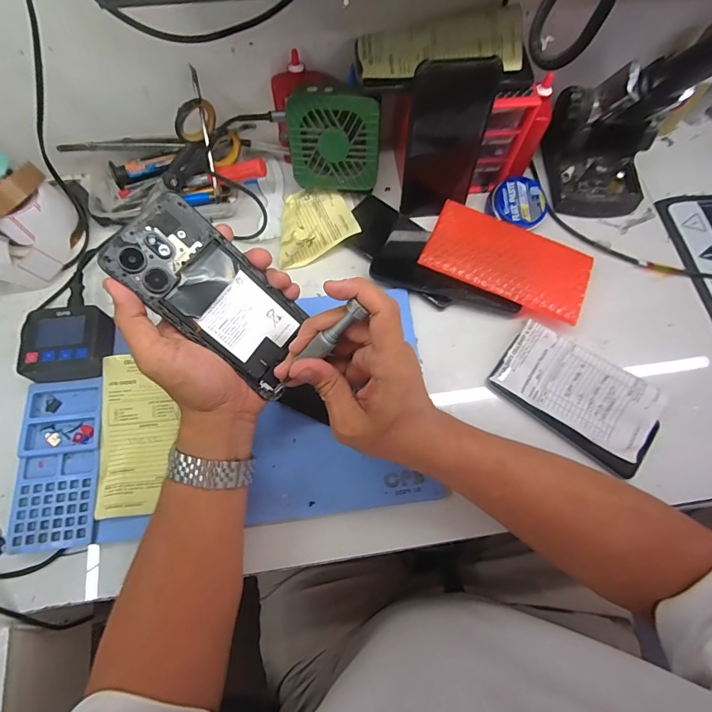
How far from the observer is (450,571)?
50.8cm

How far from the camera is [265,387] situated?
0.330 metres

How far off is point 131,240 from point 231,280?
0.235 ft

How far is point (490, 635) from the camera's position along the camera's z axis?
0.346 metres

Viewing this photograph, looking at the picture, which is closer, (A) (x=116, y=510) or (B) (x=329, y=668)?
(A) (x=116, y=510)

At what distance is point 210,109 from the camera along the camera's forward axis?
0.432 meters

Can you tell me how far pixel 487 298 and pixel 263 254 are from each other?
0.243 m

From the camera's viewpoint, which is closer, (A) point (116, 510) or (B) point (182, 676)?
(B) point (182, 676)

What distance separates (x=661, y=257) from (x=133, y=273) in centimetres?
57.4

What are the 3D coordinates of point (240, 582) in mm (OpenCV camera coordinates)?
(-96, 188, 336)

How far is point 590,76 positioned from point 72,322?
69.0 centimetres

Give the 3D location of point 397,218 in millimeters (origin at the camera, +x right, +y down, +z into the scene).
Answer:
(50, -165, 485)

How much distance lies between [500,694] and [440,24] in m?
0.561

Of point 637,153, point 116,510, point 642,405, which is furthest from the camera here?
point 637,153

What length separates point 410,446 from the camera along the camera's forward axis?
0.300m

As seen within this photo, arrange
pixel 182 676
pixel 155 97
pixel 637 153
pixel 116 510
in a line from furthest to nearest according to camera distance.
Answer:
pixel 637 153
pixel 155 97
pixel 116 510
pixel 182 676

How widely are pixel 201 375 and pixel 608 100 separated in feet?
1.591

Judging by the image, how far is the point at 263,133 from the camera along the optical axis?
1.615ft

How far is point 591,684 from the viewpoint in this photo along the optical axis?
269 mm

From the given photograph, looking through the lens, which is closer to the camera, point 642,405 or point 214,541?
point 214,541

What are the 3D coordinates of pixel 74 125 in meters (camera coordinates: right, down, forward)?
(-0.306, -0.251, 0.440)

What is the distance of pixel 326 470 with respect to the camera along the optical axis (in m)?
0.382

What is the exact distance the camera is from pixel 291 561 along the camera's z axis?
1.178 feet
